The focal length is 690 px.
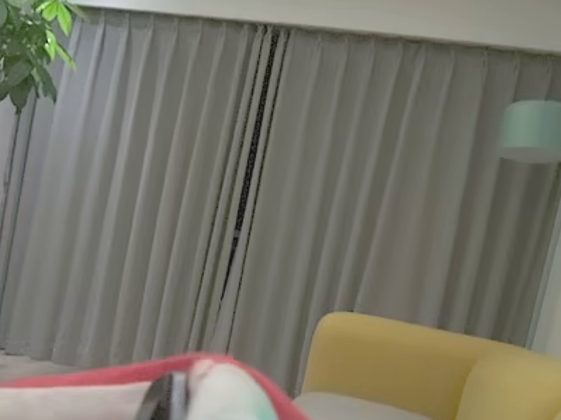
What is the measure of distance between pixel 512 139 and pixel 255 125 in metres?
1.344

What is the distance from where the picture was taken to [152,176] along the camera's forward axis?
3.879 metres

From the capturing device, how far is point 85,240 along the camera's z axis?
12.722ft

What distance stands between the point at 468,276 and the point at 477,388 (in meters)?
1.305

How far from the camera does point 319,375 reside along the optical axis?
2749 millimetres

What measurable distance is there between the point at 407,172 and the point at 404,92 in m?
0.405

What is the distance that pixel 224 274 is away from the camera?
373.7 cm

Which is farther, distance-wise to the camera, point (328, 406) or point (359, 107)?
point (359, 107)

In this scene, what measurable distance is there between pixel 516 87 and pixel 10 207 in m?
2.782

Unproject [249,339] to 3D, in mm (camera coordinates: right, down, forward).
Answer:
(-162, 686, 3654)

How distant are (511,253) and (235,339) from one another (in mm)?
1427

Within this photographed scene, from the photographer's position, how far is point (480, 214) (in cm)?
360.3

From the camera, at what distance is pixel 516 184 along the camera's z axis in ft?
11.823

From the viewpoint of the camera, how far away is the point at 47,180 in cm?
396.4

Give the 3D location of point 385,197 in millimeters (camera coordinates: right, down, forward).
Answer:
(524, -52, 3679)

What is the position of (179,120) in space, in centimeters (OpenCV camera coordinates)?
(-56.2, -48.6, 390.6)

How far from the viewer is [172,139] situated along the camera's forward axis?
389.3 cm

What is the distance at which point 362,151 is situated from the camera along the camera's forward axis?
3735mm

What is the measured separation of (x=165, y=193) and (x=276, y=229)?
2.147 ft
